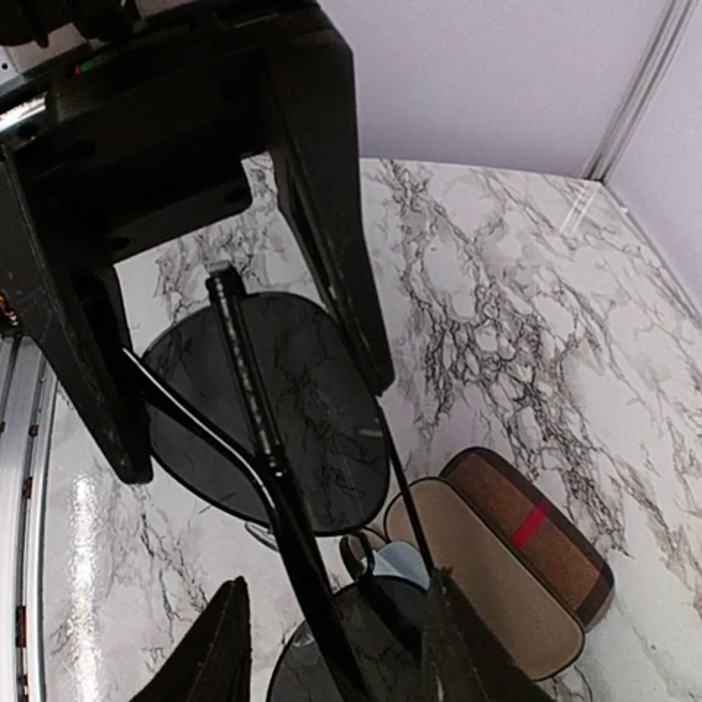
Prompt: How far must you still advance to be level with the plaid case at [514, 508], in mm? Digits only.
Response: 168

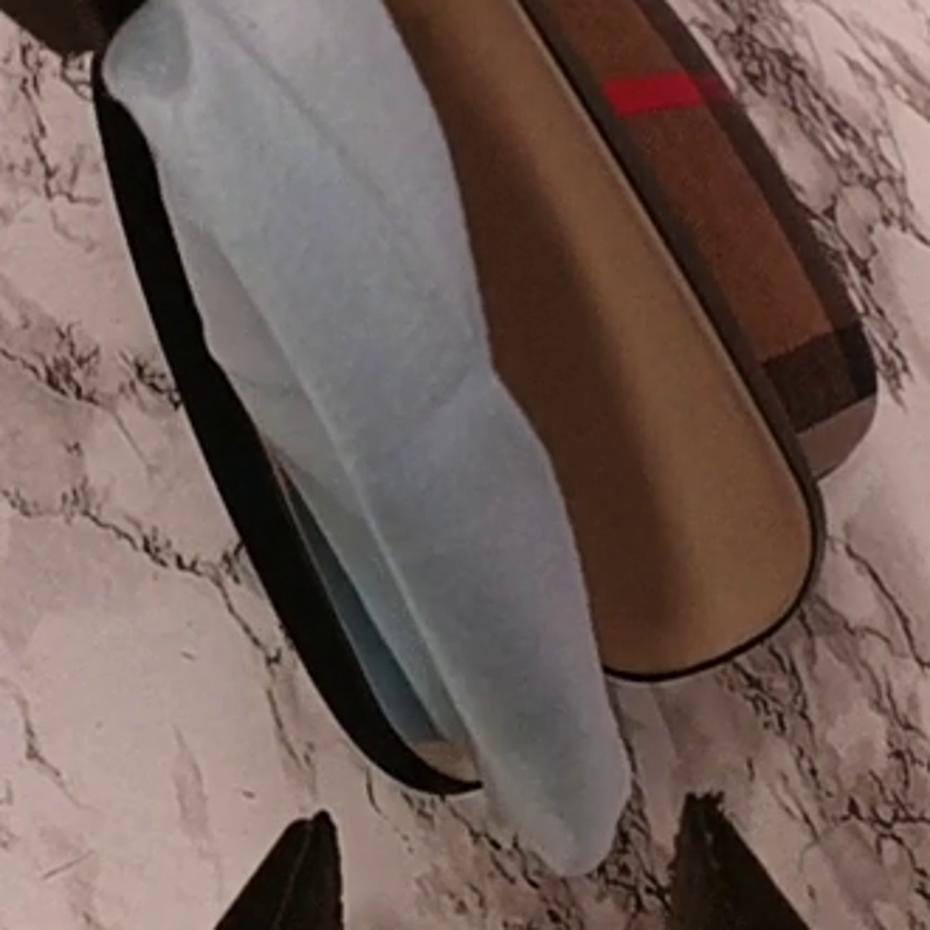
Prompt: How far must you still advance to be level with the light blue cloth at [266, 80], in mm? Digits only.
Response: 21

